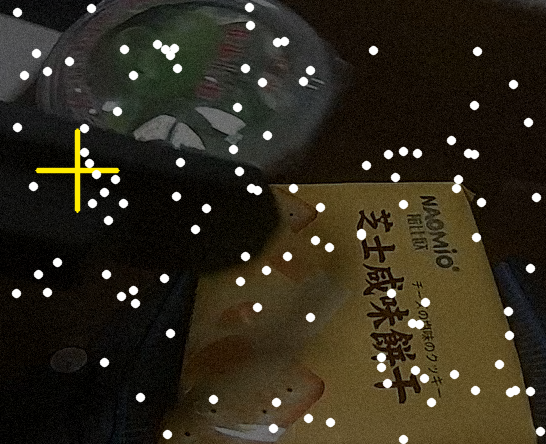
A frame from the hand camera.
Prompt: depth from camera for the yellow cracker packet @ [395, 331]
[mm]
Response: about 102mm

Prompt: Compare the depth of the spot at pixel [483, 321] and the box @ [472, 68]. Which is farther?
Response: the box @ [472, 68]

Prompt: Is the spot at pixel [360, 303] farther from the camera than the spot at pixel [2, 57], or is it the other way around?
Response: the spot at pixel [2, 57]

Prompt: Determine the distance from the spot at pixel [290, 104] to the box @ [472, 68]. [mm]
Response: about 93mm

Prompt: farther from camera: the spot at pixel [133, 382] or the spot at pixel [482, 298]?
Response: the spot at pixel [482, 298]

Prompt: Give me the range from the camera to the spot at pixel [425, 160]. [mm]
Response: about 185mm

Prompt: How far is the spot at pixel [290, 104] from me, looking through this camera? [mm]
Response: about 78mm

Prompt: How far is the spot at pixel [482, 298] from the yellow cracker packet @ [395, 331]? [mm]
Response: about 21mm

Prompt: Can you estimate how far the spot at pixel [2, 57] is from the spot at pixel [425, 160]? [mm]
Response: about 447mm

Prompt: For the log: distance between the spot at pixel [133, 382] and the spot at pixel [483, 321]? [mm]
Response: about 69mm

